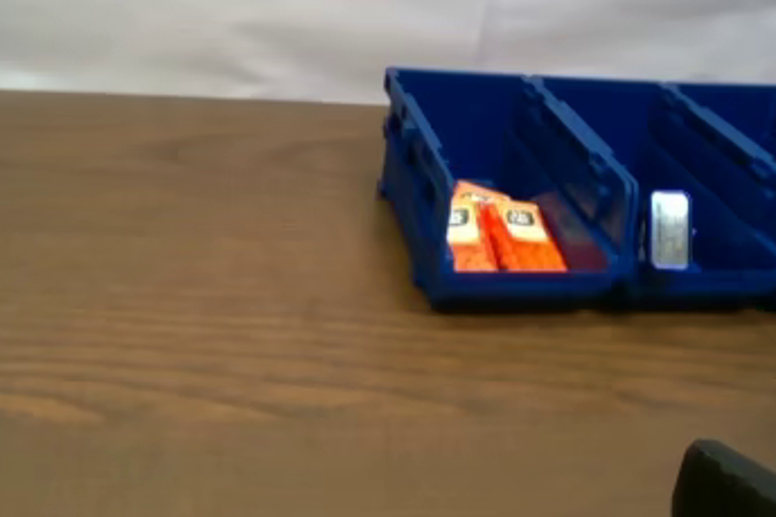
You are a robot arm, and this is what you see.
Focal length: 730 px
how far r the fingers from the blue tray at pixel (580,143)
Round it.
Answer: 35 cm.
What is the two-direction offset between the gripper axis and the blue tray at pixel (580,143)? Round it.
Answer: Right: 13 cm, down: 7 cm.
